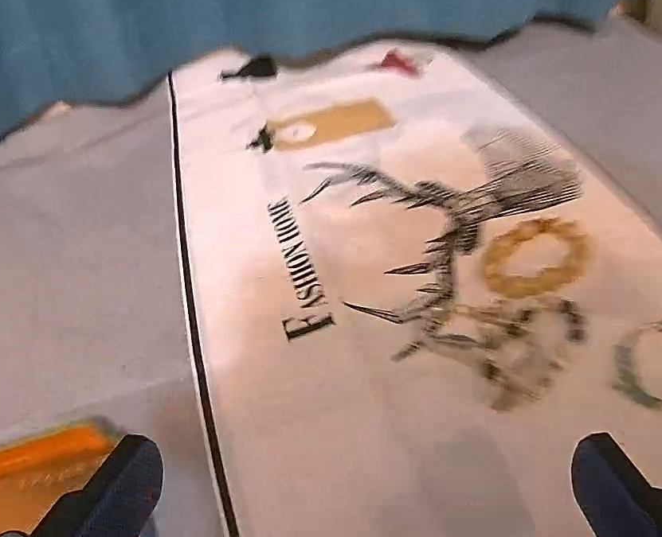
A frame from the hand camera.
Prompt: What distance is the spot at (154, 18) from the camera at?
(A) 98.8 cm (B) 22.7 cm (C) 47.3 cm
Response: C

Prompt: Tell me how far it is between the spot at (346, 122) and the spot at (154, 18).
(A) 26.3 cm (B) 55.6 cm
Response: A

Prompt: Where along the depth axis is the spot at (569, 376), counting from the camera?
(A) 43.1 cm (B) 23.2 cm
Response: B

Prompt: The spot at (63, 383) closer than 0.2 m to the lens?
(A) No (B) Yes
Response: A

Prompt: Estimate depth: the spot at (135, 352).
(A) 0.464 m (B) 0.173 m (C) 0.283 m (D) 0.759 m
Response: C

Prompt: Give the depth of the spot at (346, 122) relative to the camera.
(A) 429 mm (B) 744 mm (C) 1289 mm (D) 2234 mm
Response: A

